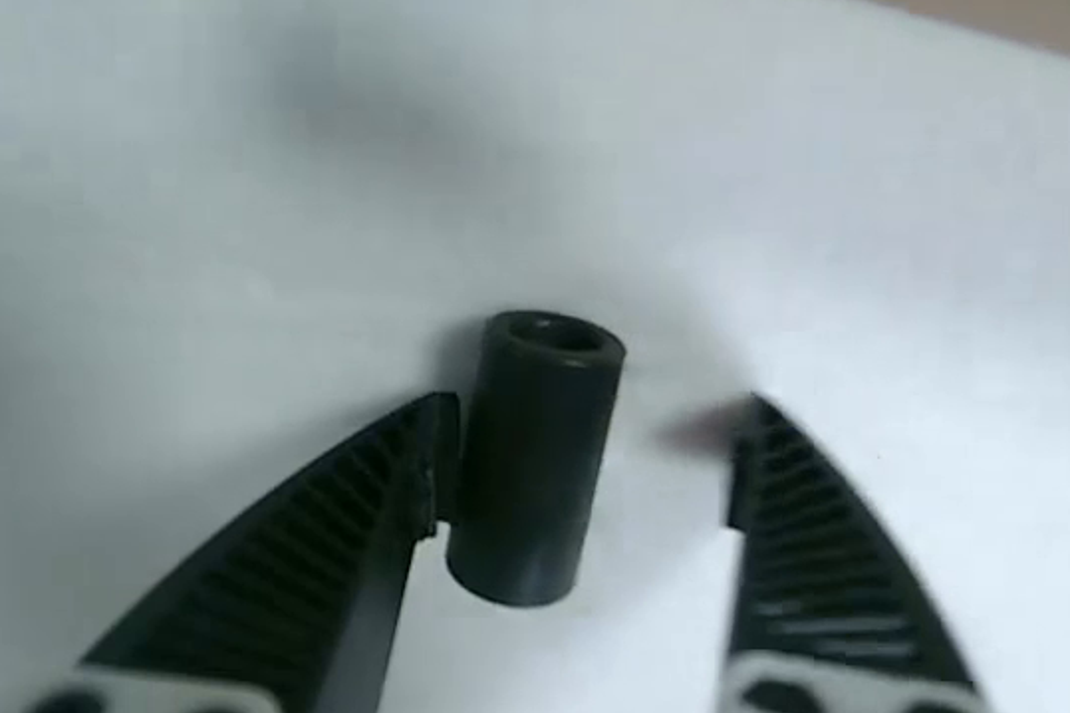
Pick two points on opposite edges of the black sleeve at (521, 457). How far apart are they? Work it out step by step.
Actual size ≈ 2.0 cm
Opposite edges: (462, 446), (598, 473)
Apparent size = √((598 - 462)² + (473 - 446)²) = 139 px
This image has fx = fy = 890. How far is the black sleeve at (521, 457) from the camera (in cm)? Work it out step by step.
Depth = focal length · actual size / apparent size = 890 · 2.0 / 139 = 12.8 cm
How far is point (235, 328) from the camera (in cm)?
12.6
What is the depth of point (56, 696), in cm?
7.7
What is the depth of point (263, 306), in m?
0.125
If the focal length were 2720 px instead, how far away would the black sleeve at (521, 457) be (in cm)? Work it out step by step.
Depth = focal length · actual size / apparent size = 2720 · 2.0 / 139 = 39.1 cm
